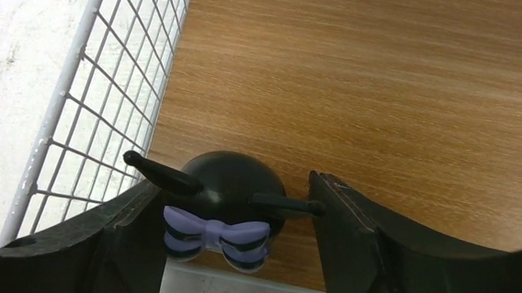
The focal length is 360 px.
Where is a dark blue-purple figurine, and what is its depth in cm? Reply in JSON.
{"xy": [229, 207], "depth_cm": 10.1}
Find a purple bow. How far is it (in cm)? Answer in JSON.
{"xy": [192, 234], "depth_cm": 9.9}
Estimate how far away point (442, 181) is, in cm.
15.2
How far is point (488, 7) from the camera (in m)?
0.177
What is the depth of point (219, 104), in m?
0.167
